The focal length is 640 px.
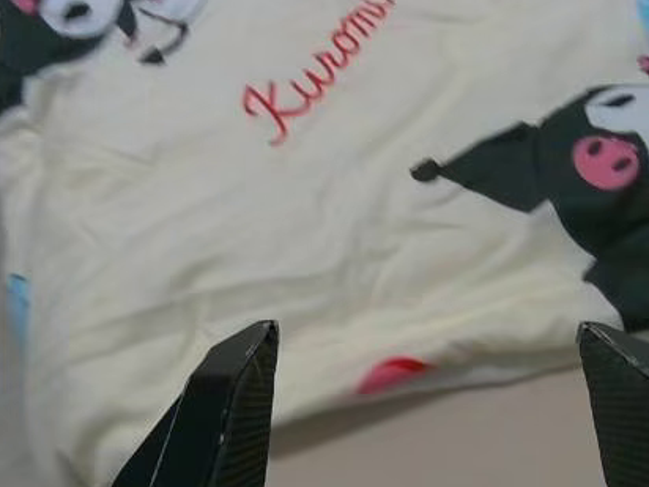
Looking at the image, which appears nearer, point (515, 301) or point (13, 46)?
point (515, 301)

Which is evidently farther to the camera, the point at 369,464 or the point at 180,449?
the point at 369,464

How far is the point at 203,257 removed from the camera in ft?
1.309

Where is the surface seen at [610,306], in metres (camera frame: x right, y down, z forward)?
(0.160, 0.036, 0.347)

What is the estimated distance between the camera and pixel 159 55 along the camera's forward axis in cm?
47.1

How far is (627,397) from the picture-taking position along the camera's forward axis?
0.090 m

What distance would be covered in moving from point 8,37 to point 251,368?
1.692 feet

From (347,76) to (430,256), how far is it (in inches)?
5.80

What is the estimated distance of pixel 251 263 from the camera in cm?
39.1

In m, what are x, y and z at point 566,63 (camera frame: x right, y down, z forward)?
(0.164, -0.121, 0.426)

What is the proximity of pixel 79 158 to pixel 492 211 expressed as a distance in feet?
0.927

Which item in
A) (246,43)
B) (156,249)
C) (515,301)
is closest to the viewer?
(515,301)

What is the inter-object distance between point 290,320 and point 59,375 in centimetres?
15.0

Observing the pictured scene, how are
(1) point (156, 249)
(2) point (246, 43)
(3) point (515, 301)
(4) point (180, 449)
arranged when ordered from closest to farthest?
1. (4) point (180, 449)
2. (3) point (515, 301)
3. (1) point (156, 249)
4. (2) point (246, 43)

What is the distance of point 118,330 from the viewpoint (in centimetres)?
39.2

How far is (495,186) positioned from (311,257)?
0.397 feet

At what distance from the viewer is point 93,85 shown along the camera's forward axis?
475 mm

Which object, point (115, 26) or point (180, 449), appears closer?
point (180, 449)

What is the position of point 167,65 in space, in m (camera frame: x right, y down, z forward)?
(-0.110, -0.125, 0.467)

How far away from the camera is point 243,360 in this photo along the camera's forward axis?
0.091 metres

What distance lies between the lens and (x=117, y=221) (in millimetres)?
428

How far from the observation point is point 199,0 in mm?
485
